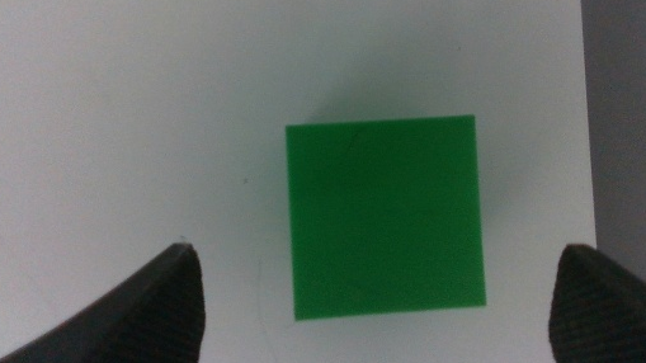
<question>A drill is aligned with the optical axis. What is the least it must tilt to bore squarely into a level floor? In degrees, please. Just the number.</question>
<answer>3</answer>
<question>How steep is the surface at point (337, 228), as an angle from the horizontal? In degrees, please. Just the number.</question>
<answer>1</answer>
